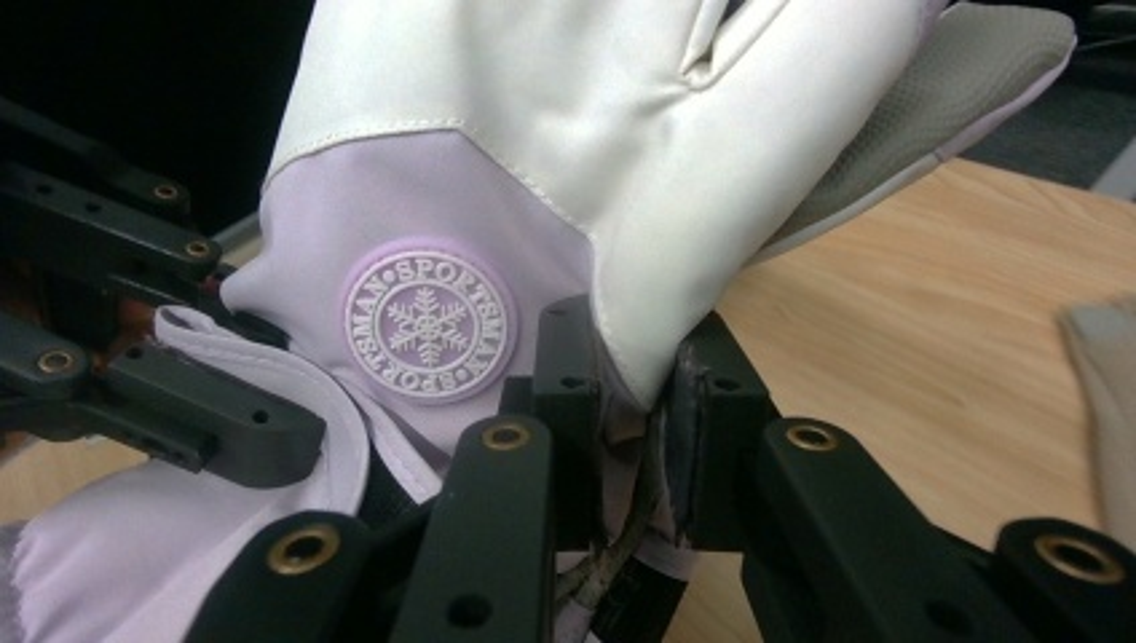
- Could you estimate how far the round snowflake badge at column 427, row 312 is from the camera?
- approx. 9.6 cm
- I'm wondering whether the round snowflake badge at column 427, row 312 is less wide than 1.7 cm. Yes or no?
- no
